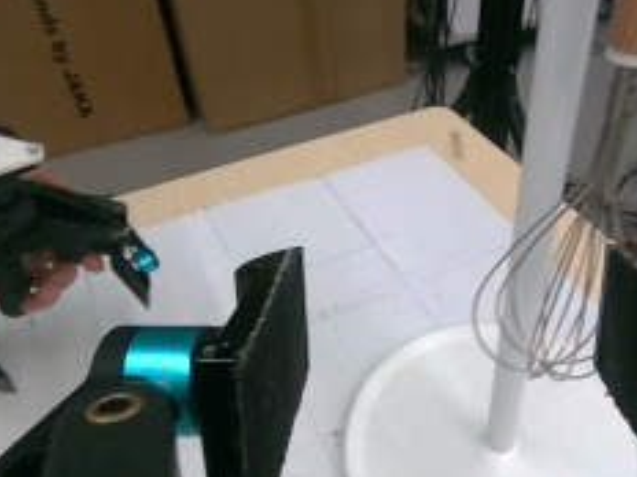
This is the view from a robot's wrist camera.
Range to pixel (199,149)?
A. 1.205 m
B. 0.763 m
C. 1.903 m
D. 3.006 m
C
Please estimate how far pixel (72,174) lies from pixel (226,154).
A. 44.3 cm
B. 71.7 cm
A
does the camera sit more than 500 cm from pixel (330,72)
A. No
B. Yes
A
